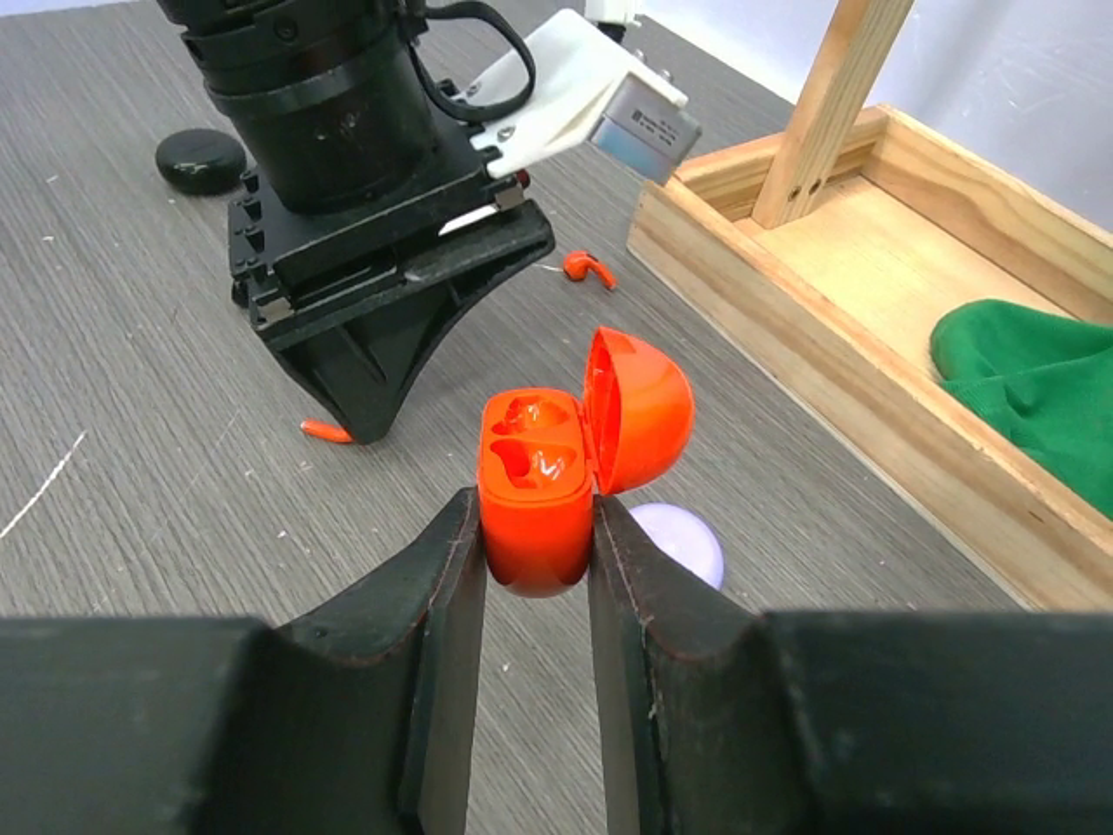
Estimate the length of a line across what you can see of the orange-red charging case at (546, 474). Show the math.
Physical size ≈ 4.7 cm
Opposite edges: (485, 549), (651, 347)
Size in the image = √((651 − 485)² + (549 − 347)²) = 261 px
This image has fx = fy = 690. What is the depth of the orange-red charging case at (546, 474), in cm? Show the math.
Depth = focal length × physical size ÷ size in the image = 690 × 4.7 ÷ 261 = 12.4 cm
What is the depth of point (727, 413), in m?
0.35
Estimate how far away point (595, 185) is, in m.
0.46
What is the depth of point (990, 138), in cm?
50.6
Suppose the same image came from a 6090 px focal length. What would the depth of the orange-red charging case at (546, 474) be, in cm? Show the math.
Depth = focal length × physical size ÷ size in the image = 6090 × 4.7 ÷ 261 = 109.7 cm
